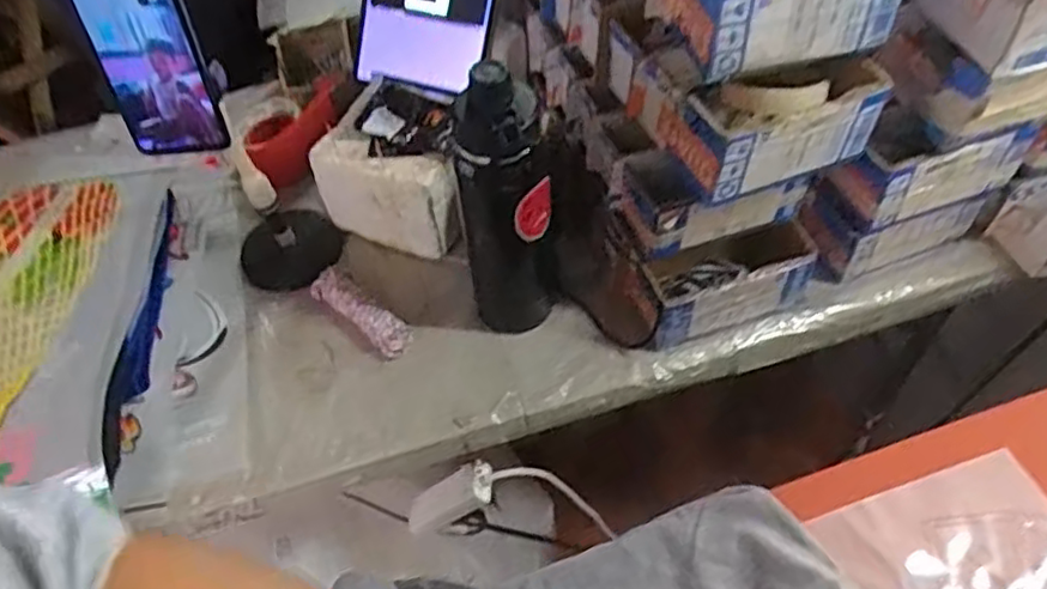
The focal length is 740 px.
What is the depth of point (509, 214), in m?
0.609
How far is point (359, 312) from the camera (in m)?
0.733
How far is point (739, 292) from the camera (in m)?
0.670
